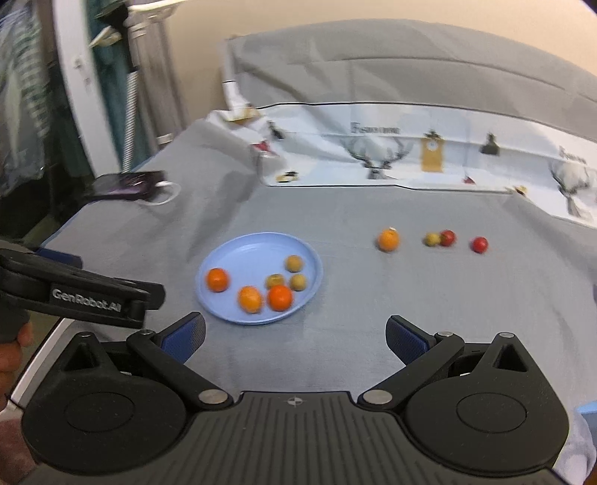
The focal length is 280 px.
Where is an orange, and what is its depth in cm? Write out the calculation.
Pixel: (388, 240)
Edge pixels: (386, 229), (389, 252)
Apparent span = √((389 − 386)² + (252 − 229)²) = 23 px
True span ≈ 4.1 cm
Distance from the camera = focal length × true span / apparent span = 280 × 4.1 / 23 = 49.9 cm
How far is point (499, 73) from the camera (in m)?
0.459
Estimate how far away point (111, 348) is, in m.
0.076
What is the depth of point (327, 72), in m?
0.624
